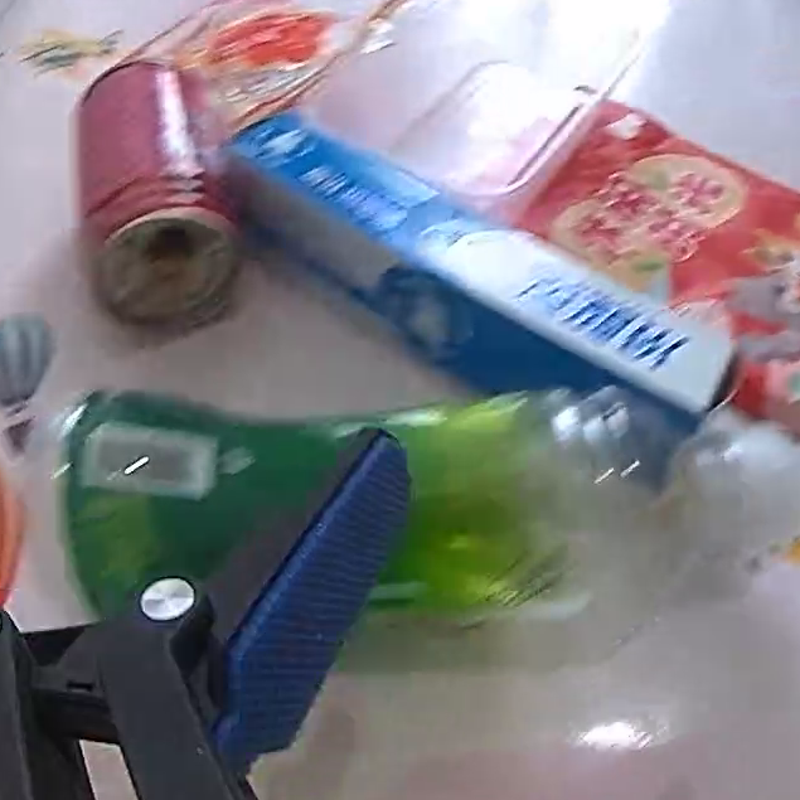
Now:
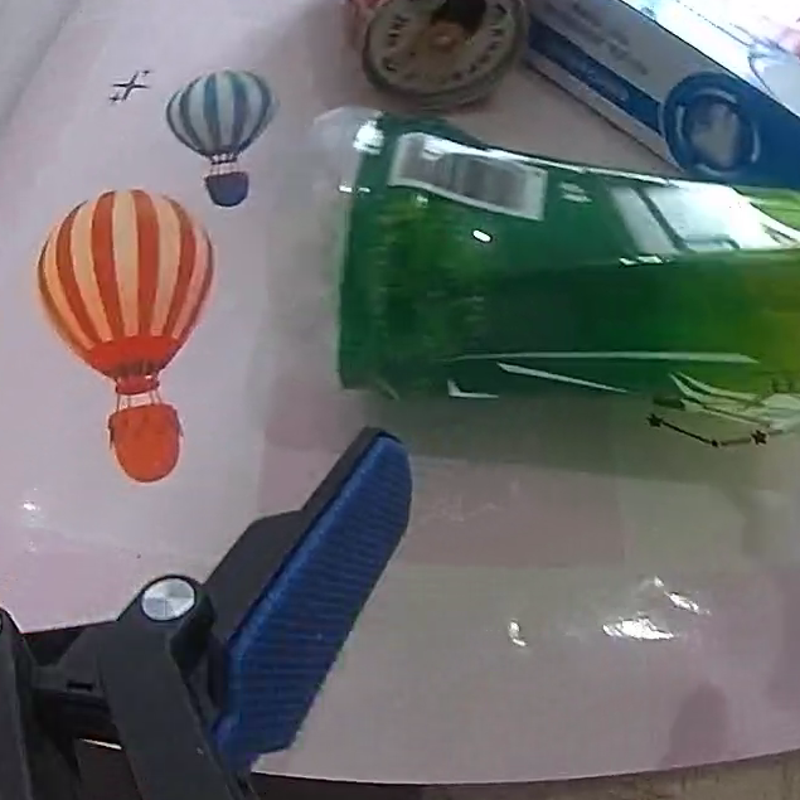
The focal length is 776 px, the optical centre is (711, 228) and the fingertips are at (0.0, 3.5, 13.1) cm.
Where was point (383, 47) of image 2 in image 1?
[118, 287]
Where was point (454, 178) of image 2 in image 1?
[138, 463]
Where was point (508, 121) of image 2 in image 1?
[242, 330]
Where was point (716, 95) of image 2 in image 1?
[417, 284]
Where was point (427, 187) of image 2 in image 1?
[116, 477]
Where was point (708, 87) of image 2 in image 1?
[408, 277]
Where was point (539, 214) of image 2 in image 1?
[207, 488]
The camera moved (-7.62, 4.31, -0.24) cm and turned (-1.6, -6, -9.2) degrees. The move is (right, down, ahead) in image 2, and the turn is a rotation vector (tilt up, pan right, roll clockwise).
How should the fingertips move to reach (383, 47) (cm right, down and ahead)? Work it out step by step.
In image 1: (118, 287)
Lens distortion: too large to triangulate
Depth: about 23.5 cm
Right of the camera: about -10.8 cm
Down from the camera: about -6.0 cm
Offset = (right, down, depth) - fingertips = (-10.8, -6.0, 23.5) - (0.0, 3.5, 13.1) = (-10.8, -9.5, 10.4) cm
Would closing now pinch that exact spot? no
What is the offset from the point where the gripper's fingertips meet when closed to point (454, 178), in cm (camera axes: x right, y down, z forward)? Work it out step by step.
In image 1: (138, 463)
Lens distortion: too large to triangulate
Depth: about 16.2 cm
Right of the camera: about -5.6 cm
Down from the camera: about -1.1 cm
Offset = (right, down, depth) - fingertips = (-5.6, -1.1, 16.2) - (0.0, 3.5, 13.1) = (-5.6, -4.6, 3.1) cm
Would closing now pinch that exact spot? no
